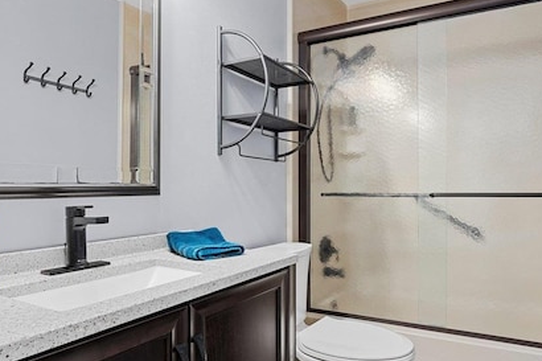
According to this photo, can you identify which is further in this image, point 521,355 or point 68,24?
point 521,355

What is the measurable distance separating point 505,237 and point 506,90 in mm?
786

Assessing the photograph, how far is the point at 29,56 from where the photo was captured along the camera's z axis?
1.21 meters

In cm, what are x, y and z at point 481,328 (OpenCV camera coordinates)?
(113, 79, 196)

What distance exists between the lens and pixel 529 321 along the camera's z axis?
1872 mm

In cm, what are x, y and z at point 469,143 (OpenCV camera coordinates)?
(109, -20, 204)

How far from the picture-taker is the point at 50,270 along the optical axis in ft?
3.81

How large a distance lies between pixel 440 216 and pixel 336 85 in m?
0.99

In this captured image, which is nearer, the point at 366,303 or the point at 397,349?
the point at 397,349

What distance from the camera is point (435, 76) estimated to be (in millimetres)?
2121

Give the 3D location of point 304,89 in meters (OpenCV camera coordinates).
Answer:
(0.21, -0.54, 2.37)

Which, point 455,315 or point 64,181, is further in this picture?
point 455,315

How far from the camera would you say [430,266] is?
2.14 m

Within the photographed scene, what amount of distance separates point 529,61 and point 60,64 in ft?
6.76

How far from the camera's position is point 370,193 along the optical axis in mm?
2289

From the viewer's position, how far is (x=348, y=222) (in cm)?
236

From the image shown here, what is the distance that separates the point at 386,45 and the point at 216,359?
1.88 metres

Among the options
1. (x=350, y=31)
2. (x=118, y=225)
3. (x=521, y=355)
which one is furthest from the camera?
(x=350, y=31)

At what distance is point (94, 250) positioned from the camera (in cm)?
129

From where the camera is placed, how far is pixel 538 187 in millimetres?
1824

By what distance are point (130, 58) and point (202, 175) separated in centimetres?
51

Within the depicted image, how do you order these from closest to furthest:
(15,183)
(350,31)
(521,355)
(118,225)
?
(15,183), (118,225), (521,355), (350,31)

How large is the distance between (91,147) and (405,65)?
1659mm
